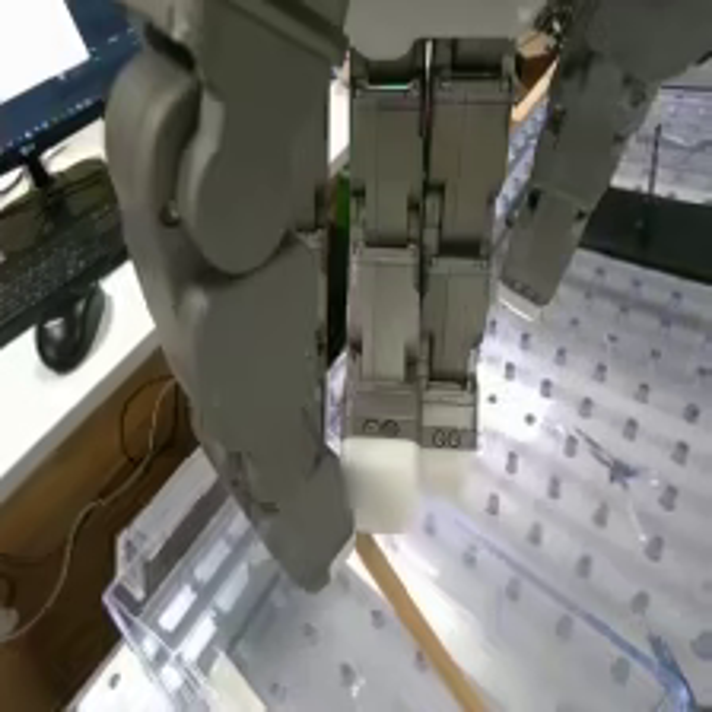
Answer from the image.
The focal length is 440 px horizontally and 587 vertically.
depth from camera for the spot at pixel x=17, y=462
(in inches) Format: JSON -> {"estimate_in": 16.9}
Going by depth from the camera, is the spot at pixel x=294, y=688 the nearer one relative to the spot at pixel x=675, y=236? Format: JSON -> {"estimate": true}
how far away is the spot at pixel x=618, y=227 from the camera in this shot
(in inches) Format: JSON -> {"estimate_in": 13.7}
Where along the depth axis is the spot at pixel x=1, y=427, counting from the camera in inches? Format: JSON -> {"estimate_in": 18.1}
